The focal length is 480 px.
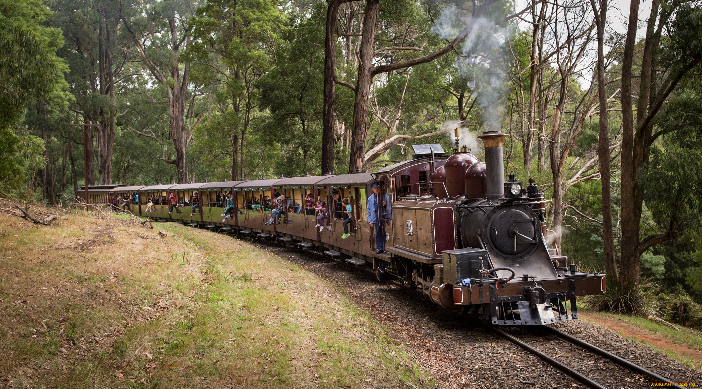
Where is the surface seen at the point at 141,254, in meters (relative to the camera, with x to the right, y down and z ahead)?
(-4.60, 1.30, 10.49)

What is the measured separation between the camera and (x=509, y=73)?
80.5 feet

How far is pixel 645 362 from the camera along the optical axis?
6.23m

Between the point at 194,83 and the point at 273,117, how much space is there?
13.4m

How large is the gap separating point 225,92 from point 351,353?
118 ft

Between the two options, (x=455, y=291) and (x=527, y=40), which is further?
(x=527, y=40)

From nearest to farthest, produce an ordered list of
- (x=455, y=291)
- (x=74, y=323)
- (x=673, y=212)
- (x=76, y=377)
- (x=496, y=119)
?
(x=76, y=377) → (x=74, y=323) → (x=455, y=291) → (x=673, y=212) → (x=496, y=119)

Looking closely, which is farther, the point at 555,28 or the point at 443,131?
the point at 443,131

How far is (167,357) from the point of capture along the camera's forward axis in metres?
5.61

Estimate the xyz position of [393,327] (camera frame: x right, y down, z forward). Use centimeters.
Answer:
(80, 248, 898)

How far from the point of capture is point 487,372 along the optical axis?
21.0ft

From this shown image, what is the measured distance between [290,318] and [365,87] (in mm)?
12850

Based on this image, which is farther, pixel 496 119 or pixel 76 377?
pixel 496 119

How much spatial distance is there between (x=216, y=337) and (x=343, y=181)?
26.3 feet

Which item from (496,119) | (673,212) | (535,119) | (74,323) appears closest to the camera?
(74,323)

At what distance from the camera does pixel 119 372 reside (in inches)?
198

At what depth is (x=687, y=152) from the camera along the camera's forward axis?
1190cm

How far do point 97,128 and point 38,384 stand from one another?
42.1 metres

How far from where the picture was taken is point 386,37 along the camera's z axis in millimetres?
27906

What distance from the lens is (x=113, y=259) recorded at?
926 cm

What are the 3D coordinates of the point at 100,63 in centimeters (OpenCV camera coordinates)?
(-2103, -1095, 4019)

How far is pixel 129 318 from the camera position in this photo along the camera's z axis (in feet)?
22.0

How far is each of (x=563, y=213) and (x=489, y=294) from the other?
2477 centimetres
